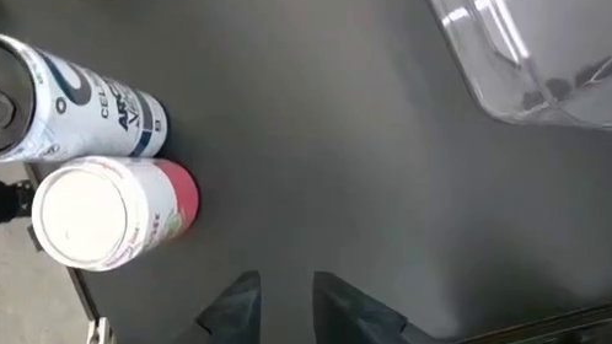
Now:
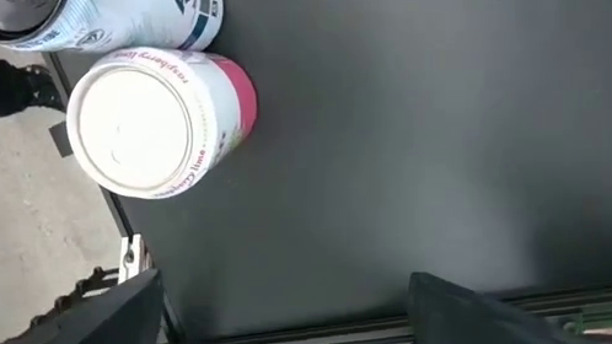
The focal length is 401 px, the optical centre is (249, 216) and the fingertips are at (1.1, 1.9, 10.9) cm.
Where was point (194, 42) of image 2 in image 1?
[142, 151]
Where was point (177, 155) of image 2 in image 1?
[117, 233]
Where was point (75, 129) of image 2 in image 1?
[39, 218]
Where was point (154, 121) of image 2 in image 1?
[98, 207]
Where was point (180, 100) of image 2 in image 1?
[119, 193]
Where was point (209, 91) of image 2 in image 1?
[141, 184]
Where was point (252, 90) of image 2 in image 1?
[193, 185]
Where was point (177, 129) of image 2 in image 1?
[116, 214]
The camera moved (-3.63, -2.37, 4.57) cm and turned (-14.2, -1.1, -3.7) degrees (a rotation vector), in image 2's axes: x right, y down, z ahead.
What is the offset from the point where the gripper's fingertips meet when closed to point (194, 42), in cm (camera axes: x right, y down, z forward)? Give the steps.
In image 1: (142, 151)
Lens distortion: small
With the camera's turn undone = (142, 151) rotated by (14.2, 1.1, 3.7) degrees = (150, 36)
Shift in x = 150 - 194 = -44 px
Pixels from centre = 150 - 249 = -99 px
Depth = (focal length × move right - pixels from centre × move ahead) / shift = (401 × (-3.63) - (-99) × 4.57) / (-44) = (-1455.63 - (-452.43)) / (-44) = -1003.2 / (-44) = 22.8 cm
Right of the camera = (x - centre x) × depth / focal length = (194 - 249) × 22.8 / 401 = -3.1 cm
Down from the camera = (y - centre y) × depth / focal length = (42 - 216) × 22.8 / 401 = -9.9 cm
From the fingertips = (right, down, depth) - fingertips = (-3.1, -9.9, 22.8) - (1.1, 1.9, 10.9) = (-4.2, -11.8, 11.9) cm
Would the fingertips close on that exact spot? no
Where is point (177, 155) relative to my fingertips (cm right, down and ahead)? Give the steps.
In image 1: (117, 233)
Lens distortion: small
With the camera's turn undone = (117, 233) rotated by (14.2, 1.1, 3.7) degrees = (125, 124)
Shift in x = 125 - 177 = -52 px
Pixels from centre = 125 - 249 = -124 px
Depth = (focal length × move right - pixels from centre × move ahead) / shift = (401 × (-3.63) - (-124) × 4.57) / (-52) = (-1455.63 - (-566.68)) / (-52) = -888.95 / (-52) = 17.1 cm
Right of the camera = (x - centre x) × depth / focal length = (177 - 249) × 17.1 / 401 = -3.1 cm
Down from the camera = (y - centre y) × depth / focal length = (155 - 216) × 17.1 / 401 = -2.6 cm
From the fingertips = (right, down, depth) - fingertips = (-3.1, -2.6, 17.1) - (1.1, 1.9, 10.9) = (-4.2, -4.5, 6.2) cm
Would the fingertips close on that exact spot? no
